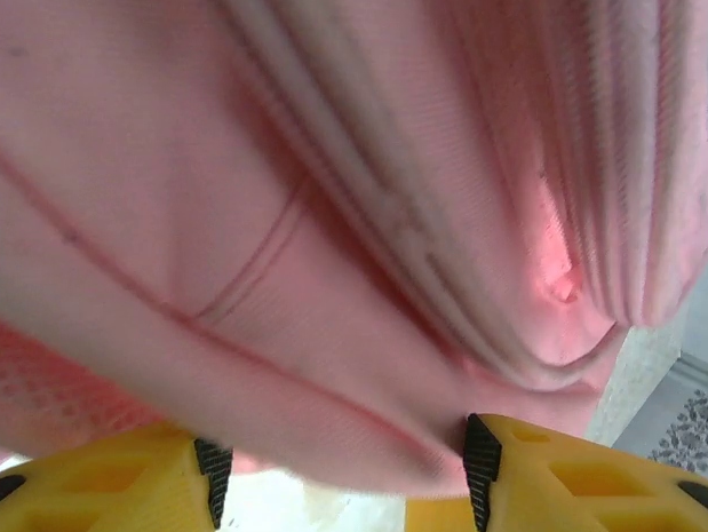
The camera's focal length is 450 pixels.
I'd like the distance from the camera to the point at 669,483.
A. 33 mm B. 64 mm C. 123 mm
B. 64 mm

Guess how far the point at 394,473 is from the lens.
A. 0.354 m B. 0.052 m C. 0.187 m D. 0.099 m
D. 0.099 m

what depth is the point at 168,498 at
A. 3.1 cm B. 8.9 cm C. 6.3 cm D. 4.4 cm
C. 6.3 cm

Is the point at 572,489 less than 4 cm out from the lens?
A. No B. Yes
A. No

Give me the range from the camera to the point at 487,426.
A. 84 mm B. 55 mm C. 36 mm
A. 84 mm

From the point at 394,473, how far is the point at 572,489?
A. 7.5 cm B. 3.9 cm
B. 3.9 cm

